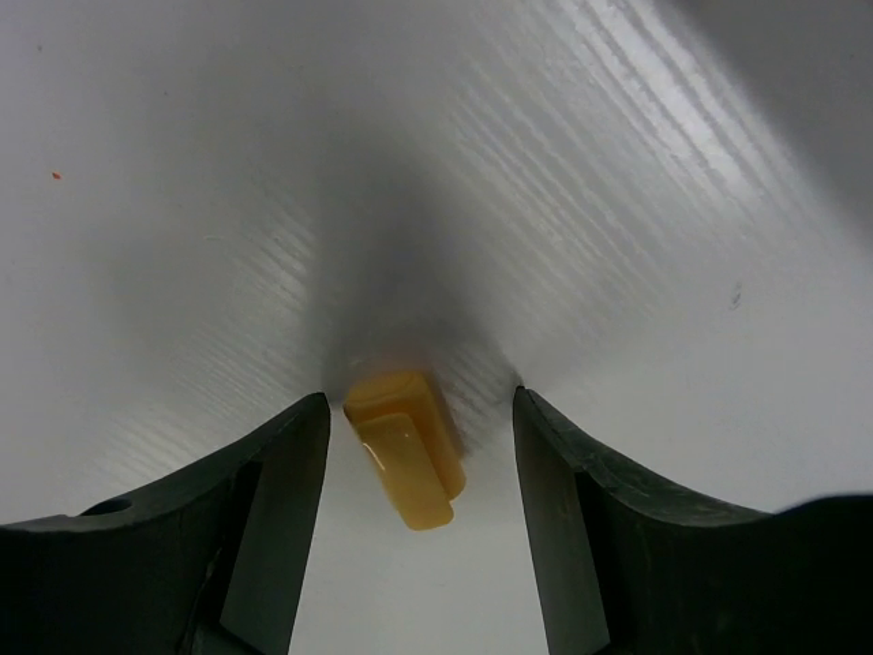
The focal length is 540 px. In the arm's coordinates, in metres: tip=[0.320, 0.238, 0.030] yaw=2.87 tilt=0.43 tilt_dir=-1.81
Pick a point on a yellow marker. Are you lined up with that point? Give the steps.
Yellow marker: at (396, 415)
Spot straight below the gripper: (420, 401)
Error right in the picture ≈ -0.007 m
Error up in the picture ≈ 0.001 m
Picture right, in the arm's axes = (cos(yaw), sin(yaw)) = (cos(2.87), sin(2.87)) = (-0.963, 0.268)
Picture up, in the arm's axes = (-sin(yaw), cos(yaw)) = (-0.268, -0.963)
Move = error right * picture right + error up * picture up = -0.007 * (-0.963, 0.268) + 0.001 * (-0.268, -0.963) = (0.006, -0.003) m
Goal = tip + move = (0.320, 0.238) + (0.006, -0.003) = (0.326, 0.235) m
Length of the move = sqrt(0.006^2 + (-0.003)^2) = 0.007 m
Lined up (within 0.02 m)? 0.007 < 0.02, so yes
